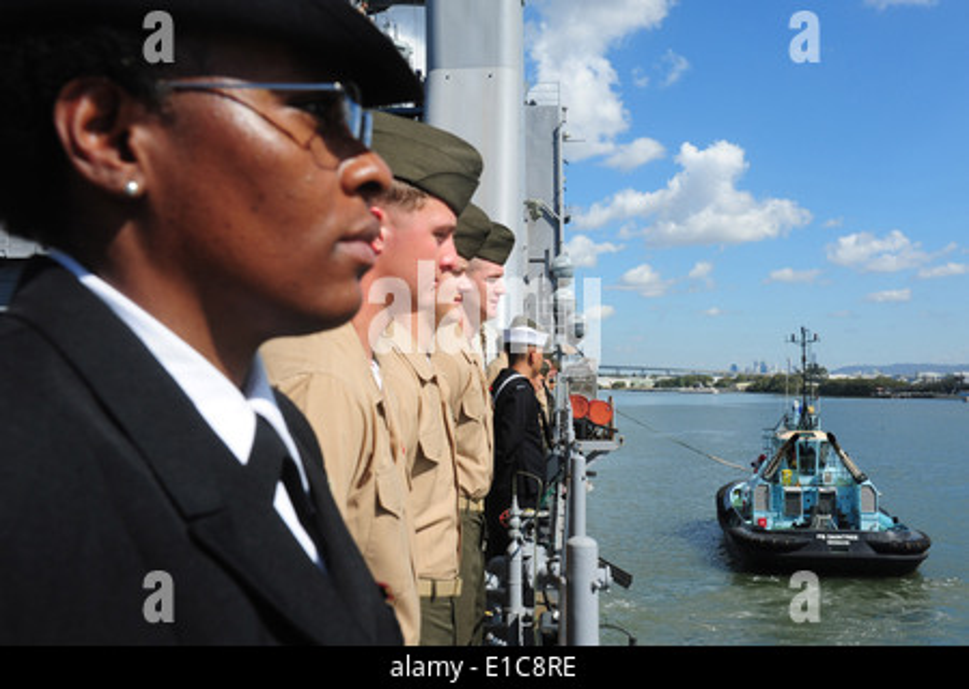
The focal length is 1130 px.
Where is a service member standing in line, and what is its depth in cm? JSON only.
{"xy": [412, 345], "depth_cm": 216.5}
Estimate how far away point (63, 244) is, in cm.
110.9
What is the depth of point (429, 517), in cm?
210.5
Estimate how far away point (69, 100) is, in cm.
108.2
